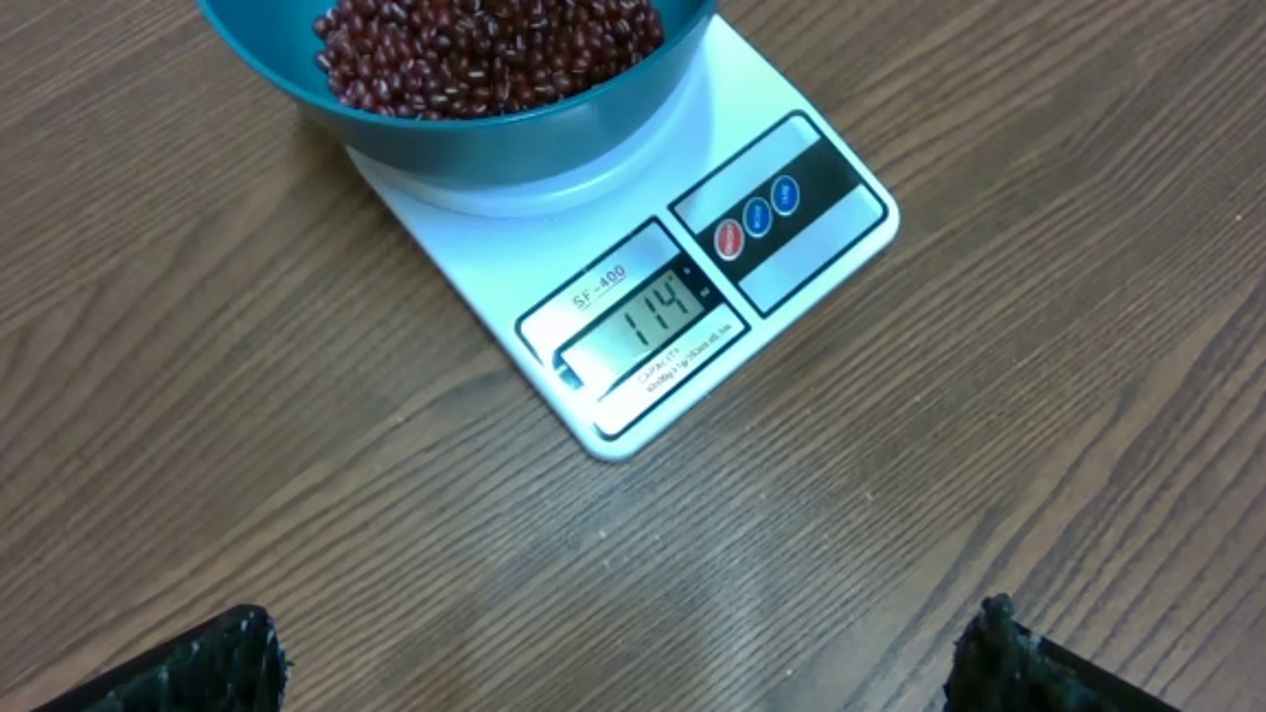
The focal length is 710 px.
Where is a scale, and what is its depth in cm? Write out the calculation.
Pixel: (634, 266)
Edges: (478, 314), (776, 72)
Size in pixels = √((776 - 478)² + (314 - 72)²) = 384 px
Real size ≈ 15.0 cm
Distance from the camera = focal length · real size / size in pixels = 710 · 15.0 / 384 = 27.7 cm
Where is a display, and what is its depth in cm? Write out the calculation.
Pixel: (658, 309)
Edges: (577, 374), (686, 289)
Size in pixels = √((686 - 577)² + (374 - 289)²) = 138 px
Real size ≈ 5.1 cm
Distance from the camera = focal length · real size / size in pixels = 710 · 5.1 / 138 = 26.2 cm
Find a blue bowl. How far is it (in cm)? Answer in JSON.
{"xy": [511, 150], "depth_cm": 20.1}
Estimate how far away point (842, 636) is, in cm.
24.8
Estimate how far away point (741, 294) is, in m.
0.26
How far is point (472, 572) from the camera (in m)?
0.25
